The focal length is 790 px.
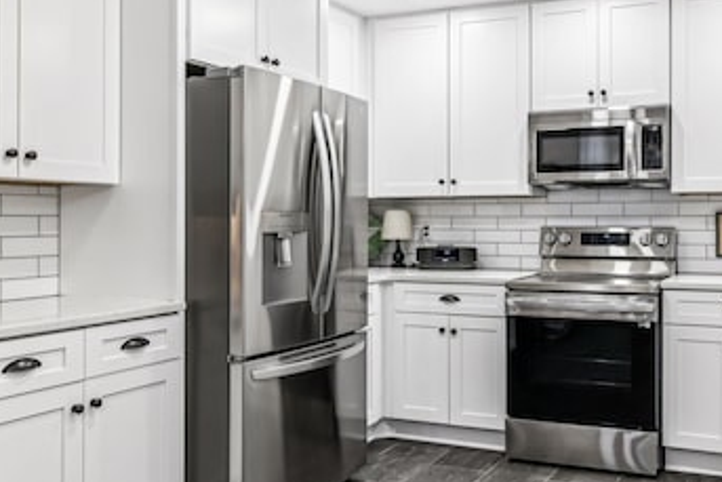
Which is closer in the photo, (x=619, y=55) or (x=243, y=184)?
(x=243, y=184)

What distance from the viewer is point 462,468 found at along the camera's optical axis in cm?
389

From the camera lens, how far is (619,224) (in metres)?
4.25

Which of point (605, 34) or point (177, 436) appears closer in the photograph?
point (177, 436)

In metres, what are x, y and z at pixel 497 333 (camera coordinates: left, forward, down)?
(-0.72, 4.08, 0.48)

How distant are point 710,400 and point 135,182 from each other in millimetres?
2715

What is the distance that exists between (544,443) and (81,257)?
2.26 metres

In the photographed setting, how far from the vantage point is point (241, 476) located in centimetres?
300

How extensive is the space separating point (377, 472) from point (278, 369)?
1.05 meters

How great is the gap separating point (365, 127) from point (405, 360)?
4.46 ft

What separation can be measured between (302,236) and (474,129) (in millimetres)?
1556

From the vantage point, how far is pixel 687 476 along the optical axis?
3.60 meters

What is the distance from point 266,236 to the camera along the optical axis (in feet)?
10.1

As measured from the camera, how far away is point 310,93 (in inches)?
128

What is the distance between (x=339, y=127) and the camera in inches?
136

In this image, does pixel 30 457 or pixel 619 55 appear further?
pixel 619 55

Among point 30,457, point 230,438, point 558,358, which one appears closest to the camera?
point 30,457

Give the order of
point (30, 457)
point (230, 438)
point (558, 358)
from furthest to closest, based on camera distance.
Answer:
point (558, 358)
point (230, 438)
point (30, 457)

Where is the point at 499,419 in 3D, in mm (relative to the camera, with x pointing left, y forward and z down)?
(-729, 4081, 934)

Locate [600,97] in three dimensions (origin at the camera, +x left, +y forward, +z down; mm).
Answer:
(-1262, 4006, -755)

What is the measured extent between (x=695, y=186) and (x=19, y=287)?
10.0 ft

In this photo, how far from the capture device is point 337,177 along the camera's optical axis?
3421 mm

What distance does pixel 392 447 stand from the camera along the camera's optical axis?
4.29m
